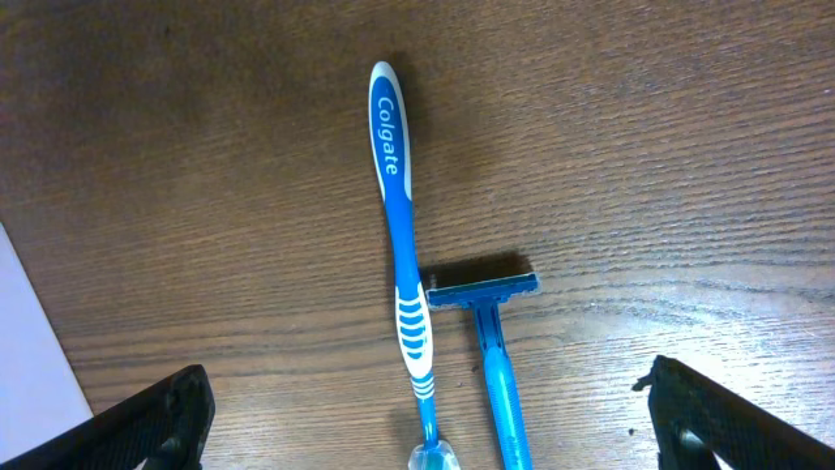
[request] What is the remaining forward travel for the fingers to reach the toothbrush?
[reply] 62mm
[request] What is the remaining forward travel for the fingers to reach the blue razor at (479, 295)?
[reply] 60mm
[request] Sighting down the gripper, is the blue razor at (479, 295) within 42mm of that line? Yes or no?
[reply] yes
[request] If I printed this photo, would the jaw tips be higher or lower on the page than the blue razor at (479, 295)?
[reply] lower
